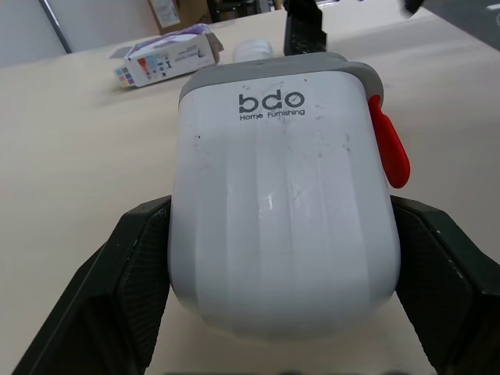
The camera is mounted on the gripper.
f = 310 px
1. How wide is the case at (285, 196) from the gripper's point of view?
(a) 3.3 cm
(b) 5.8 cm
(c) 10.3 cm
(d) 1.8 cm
b
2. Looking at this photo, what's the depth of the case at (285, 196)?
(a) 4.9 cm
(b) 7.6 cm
b
